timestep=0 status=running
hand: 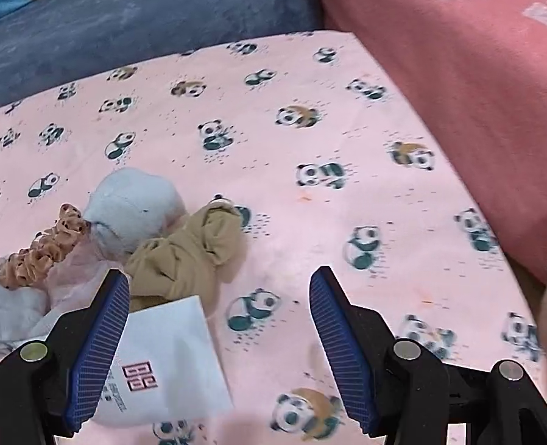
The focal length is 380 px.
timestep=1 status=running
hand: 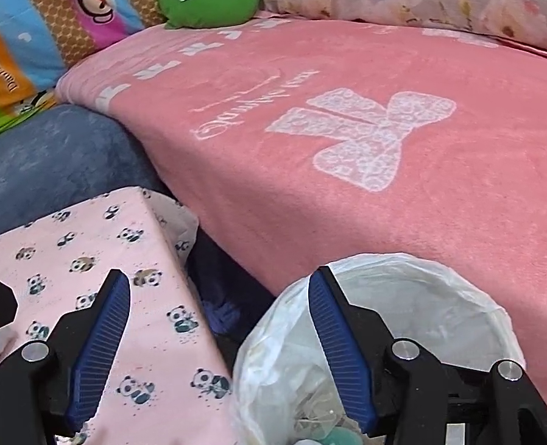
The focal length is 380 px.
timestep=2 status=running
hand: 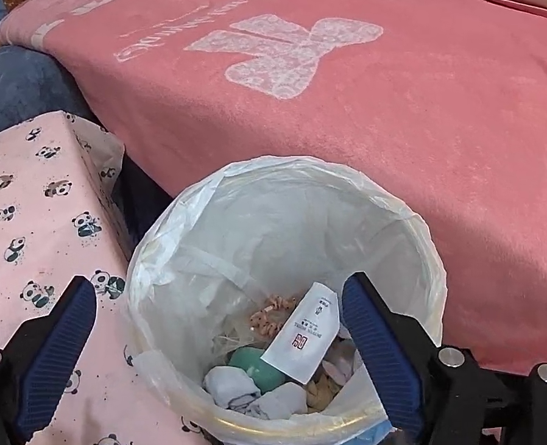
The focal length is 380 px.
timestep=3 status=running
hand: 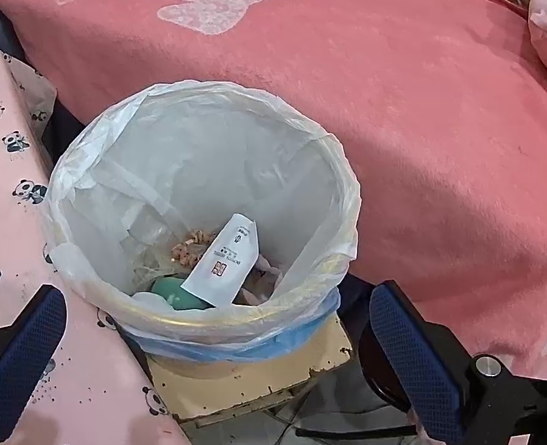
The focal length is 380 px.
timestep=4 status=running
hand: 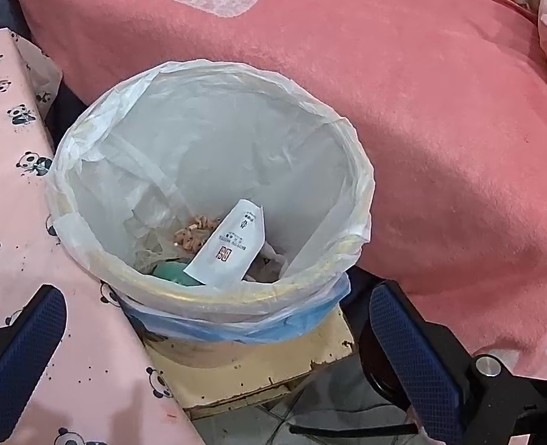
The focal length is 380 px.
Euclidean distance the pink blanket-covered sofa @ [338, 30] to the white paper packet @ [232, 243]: 28.2 cm
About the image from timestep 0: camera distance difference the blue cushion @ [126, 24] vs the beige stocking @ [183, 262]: 30.8 cm
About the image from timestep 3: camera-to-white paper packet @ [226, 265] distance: 42.5 cm
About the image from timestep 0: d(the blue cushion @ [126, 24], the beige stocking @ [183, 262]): 48.5 cm
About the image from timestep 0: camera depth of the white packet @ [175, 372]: 18.0 cm
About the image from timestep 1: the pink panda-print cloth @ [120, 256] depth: 44.7 cm
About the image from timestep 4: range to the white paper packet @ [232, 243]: 42.0 cm
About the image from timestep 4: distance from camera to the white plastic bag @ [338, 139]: 32.9 cm
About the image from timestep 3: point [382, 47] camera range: 42.9 cm
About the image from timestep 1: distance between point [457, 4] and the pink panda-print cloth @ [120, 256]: 90.5 cm
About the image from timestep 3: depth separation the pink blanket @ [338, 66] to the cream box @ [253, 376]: 6.7 cm
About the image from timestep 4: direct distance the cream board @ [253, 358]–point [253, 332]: 25.1 cm
